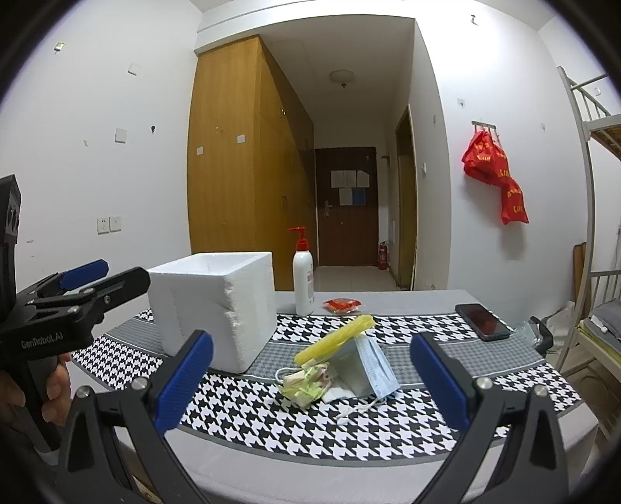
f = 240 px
Query: Find the box. Give the pixel, then the depth in centimetres.
Result: (217, 306), 30 centimeters
